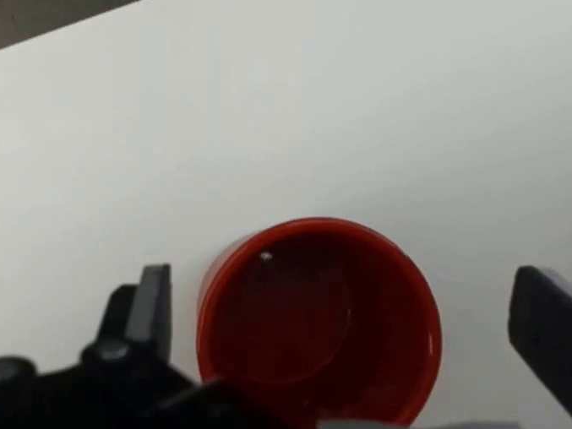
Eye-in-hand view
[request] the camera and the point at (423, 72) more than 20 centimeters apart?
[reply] yes
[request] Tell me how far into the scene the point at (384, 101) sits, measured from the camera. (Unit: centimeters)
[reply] 32.4 centimeters
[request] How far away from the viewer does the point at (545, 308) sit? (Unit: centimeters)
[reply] 15.2 centimeters
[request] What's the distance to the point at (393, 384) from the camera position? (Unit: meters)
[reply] 0.254 meters
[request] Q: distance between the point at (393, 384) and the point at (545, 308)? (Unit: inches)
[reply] 4.5 inches
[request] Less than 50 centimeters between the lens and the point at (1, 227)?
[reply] yes
